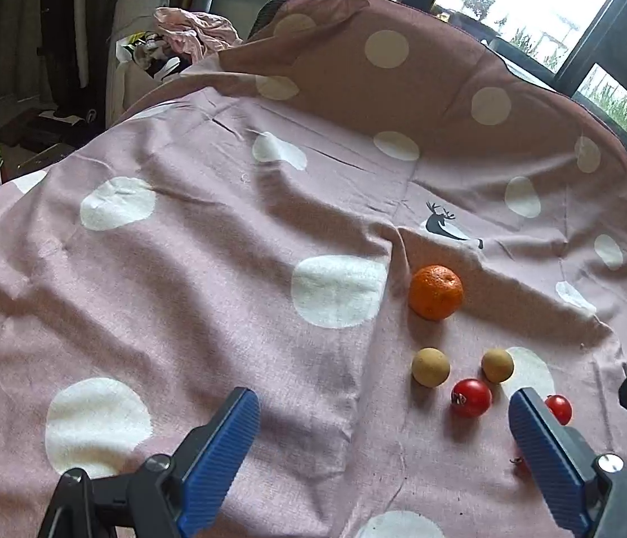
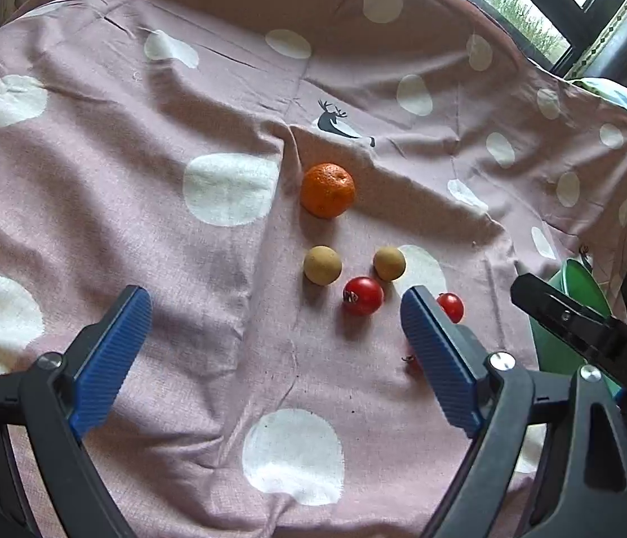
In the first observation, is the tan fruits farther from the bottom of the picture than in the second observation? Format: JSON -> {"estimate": "no"}
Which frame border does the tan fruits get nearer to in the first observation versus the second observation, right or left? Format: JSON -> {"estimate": "right"}
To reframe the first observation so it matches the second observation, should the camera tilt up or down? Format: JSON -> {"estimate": "down"}
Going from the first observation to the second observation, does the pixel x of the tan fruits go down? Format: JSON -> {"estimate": "yes"}
